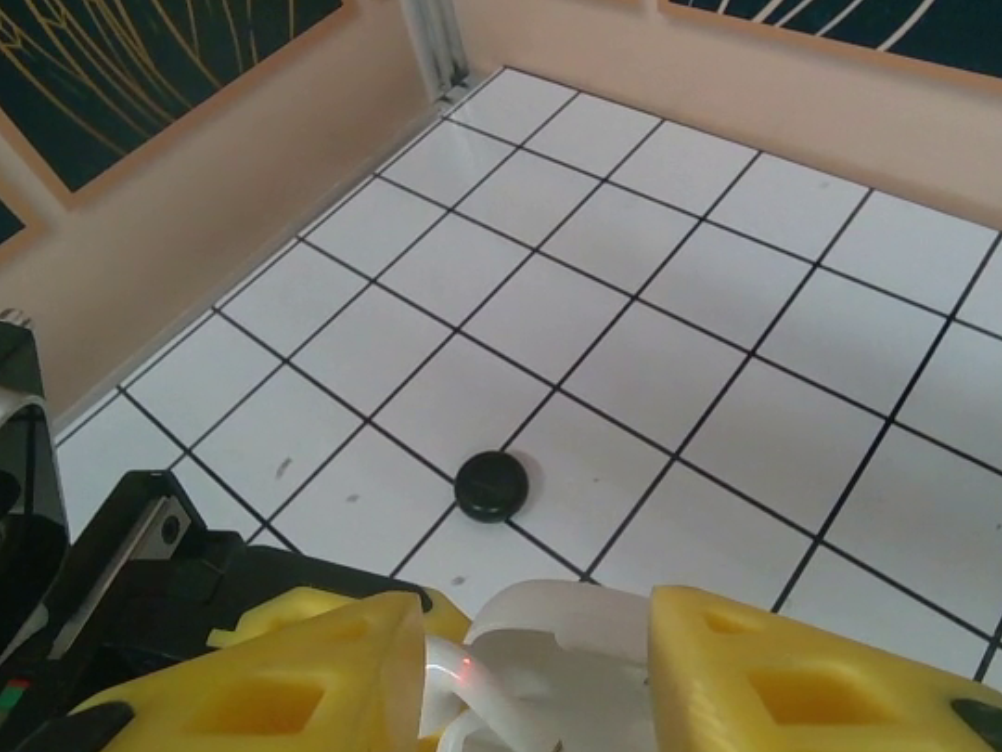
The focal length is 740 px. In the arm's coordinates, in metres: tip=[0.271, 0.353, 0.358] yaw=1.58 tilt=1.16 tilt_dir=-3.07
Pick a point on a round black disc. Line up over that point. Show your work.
Round black disc: pixel (492, 479)
Going straight down, the gripper lands at: (565, 695)
Offset right in the image ≈ -0.072 m
Offset up in the image ≈ 0.210 m
Image right, in the arm's axes = (cos(yaw), sin(yaw)) = (cos(1.58), sin(1.58)) = (-0.009, 1.000)
Image up, in the arm's axes = (-sin(yaw), cos(yaw)) = (-1.000, -0.009)
Move = offset right × image right + offset up × image up = -0.072 × (-0.009, 1.000) + 0.210 × (-1.000, -0.009) = (-0.209, -0.074) m
Target = tip + move = (0.271, 0.353) + (-0.209, -0.074) = (0.062, 0.279) m
Distance to move = √((-0.209)² + (-0.074)²) = 0.222 m
Lined up before moving (within 0.02 m)? 0.222 ≥ 0.02, so no
